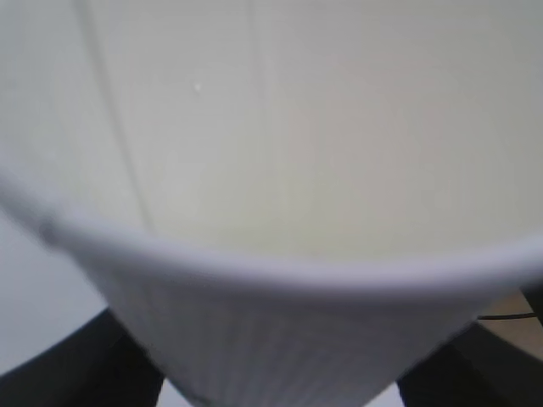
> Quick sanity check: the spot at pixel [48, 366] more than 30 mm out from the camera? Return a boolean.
true
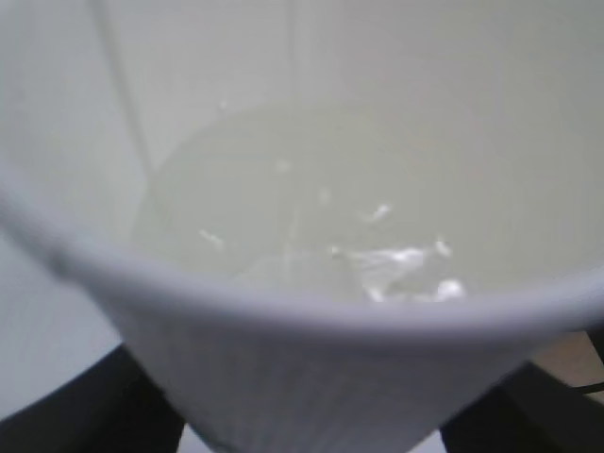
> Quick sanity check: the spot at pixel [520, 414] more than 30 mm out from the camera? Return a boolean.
true
